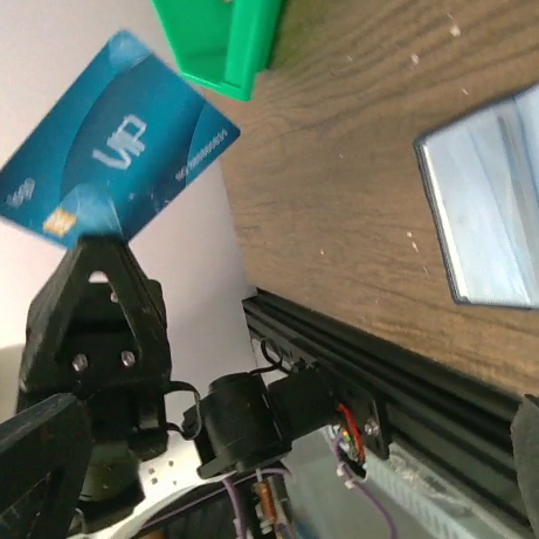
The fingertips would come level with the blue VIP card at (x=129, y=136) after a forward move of 8.5cm.
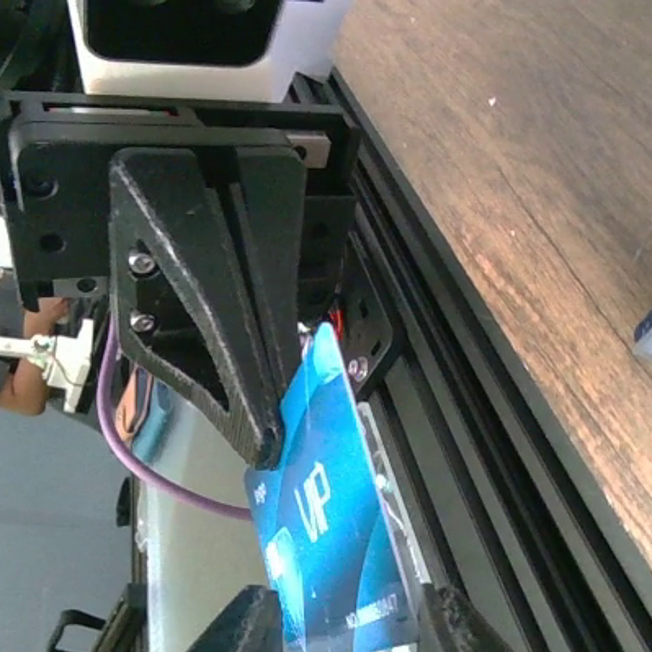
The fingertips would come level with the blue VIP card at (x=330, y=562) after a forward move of 2.6cm.
